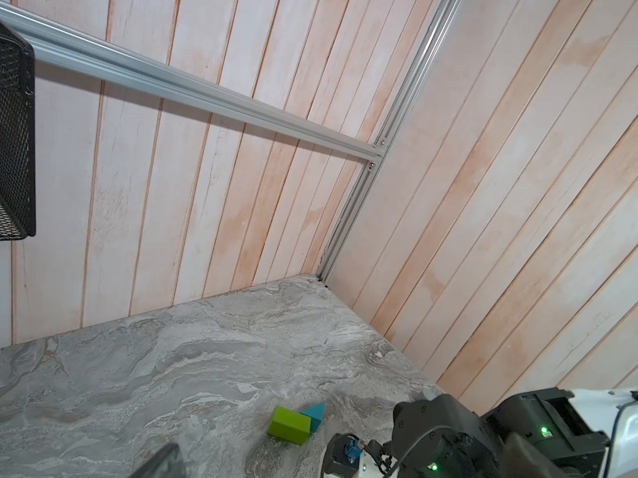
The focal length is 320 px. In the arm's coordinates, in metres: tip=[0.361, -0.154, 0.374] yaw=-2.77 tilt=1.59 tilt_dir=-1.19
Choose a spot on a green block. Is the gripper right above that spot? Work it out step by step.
Green block: at (289, 425)
Where the gripper would land: below the picture
Error right in the picture ≈ 0.049 m
Error up in the picture ≈ 0.277 m
Picture right, in the arm's axes = (cos(yaw), sin(yaw)) = (cos(-2.77), sin(-2.77)) = (-0.932, -0.363)
Picture up, in the arm's axes = (-sin(yaw), cos(yaw)) = (0.363, -0.932)
Move = error right × picture right + error up × picture up = 0.049 × (-0.932, -0.363) + 0.277 × (0.363, -0.932) = (0.055, -0.276) m
New position = tip + move = (0.361, -0.154) + (0.055, -0.276) = (0.416, -0.430) m
Distance to move = √(0.055² + (-0.276)²) = 0.281 m
Lined up (within 0.02 m)? 0.281 ≥ 0.02, so no
